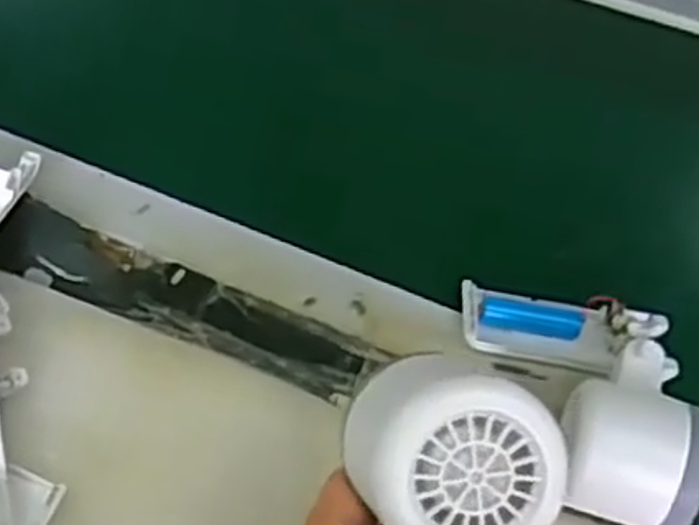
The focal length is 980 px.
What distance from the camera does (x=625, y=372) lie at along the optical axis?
1.542 ft

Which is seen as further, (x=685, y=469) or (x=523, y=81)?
(x=523, y=81)

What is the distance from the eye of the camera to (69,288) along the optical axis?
500 millimetres

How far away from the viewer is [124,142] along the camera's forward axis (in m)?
0.855

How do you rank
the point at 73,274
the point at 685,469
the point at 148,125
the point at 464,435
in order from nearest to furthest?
1. the point at 464,435
2. the point at 685,469
3. the point at 73,274
4. the point at 148,125

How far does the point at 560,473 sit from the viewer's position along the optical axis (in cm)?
30.1

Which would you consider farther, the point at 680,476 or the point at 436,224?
the point at 436,224

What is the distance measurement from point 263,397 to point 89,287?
0.387ft

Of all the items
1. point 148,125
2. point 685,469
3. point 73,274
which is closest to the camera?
point 685,469

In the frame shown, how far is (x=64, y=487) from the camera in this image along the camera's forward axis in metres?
0.404

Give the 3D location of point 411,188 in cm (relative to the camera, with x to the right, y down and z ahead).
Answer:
(5.2, -6.5, 89.2)

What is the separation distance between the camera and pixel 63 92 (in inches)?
32.36

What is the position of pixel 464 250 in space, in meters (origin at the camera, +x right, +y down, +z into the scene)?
(0.097, -0.010, 0.884)

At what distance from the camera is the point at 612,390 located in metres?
0.452

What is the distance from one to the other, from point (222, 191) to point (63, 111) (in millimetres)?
160

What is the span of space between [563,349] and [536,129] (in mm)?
386

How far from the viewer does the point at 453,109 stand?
0.882 metres

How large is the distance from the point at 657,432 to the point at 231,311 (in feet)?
0.670

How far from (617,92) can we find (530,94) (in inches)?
2.65

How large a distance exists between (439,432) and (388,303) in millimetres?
233

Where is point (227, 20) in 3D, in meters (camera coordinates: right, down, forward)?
(-0.108, -0.212, 0.861)

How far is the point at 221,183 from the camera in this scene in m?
0.886

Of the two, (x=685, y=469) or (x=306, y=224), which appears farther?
(x=306, y=224)
